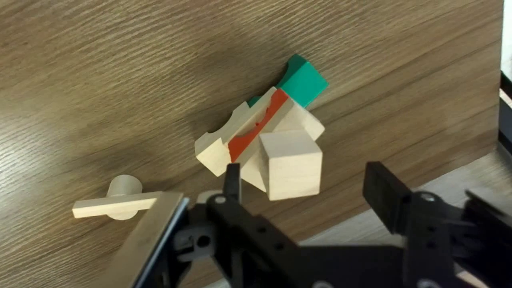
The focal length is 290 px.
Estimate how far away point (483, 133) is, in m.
0.348
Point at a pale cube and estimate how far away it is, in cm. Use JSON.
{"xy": [295, 175], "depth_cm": 16.7}
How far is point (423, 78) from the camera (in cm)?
29.5
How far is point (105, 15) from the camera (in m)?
0.216
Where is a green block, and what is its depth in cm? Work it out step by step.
Location: (306, 82)
Edges: (286, 70), (319, 94)
Size in the image = sqrt((319 - 286)^2 + (94 - 70)^2) = 41 px
Real size: about 3.4 cm
Depth = focal length * real size / size in the image = 290 * 3.4 / 41 = 24.0 cm
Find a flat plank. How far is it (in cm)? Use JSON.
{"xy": [116, 205], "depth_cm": 23.8}
